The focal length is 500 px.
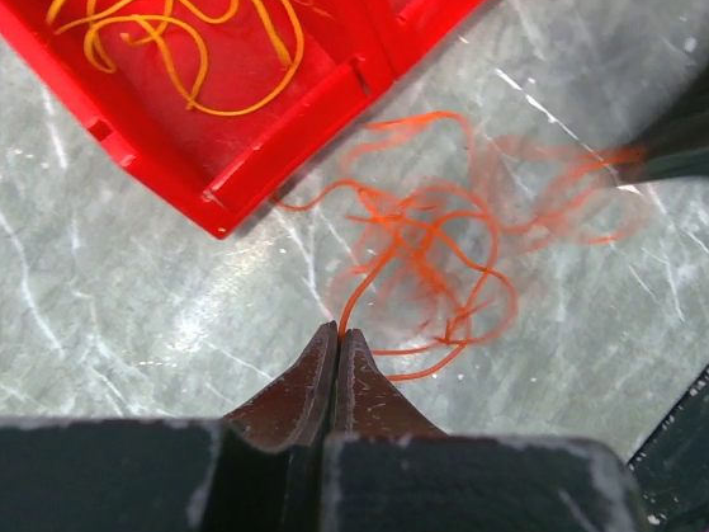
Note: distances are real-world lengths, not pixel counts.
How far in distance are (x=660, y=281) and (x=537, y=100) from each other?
0.130m

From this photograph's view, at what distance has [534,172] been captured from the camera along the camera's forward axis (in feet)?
0.938

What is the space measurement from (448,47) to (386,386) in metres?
0.239

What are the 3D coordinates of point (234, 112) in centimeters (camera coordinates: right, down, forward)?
(-6.5, -8.3, 27.4)

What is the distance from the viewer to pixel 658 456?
0.972 feet

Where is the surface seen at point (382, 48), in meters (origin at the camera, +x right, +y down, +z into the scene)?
(0.013, -0.101, 0.233)

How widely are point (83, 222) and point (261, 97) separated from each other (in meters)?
0.121

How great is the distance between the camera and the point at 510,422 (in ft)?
0.960

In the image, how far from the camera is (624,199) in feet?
0.948

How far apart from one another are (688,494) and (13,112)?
453 mm

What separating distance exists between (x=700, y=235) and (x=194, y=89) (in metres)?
0.305

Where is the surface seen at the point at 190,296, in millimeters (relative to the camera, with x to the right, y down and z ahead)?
(-92, 17, 281)

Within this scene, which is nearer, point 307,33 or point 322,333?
point 322,333

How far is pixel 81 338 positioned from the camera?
11.00 inches

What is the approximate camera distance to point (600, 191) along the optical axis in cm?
28.8

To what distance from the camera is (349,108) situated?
24.6 cm

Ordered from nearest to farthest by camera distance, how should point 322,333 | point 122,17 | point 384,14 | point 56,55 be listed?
point 322,333
point 56,55
point 384,14
point 122,17

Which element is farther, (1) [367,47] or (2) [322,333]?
(1) [367,47]

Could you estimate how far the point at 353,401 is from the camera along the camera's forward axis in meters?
0.089

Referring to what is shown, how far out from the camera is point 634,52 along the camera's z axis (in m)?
0.285

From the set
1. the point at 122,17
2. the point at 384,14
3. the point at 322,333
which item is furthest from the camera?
the point at 122,17

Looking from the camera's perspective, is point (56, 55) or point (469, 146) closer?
point (56, 55)

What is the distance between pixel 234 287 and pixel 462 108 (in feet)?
0.539
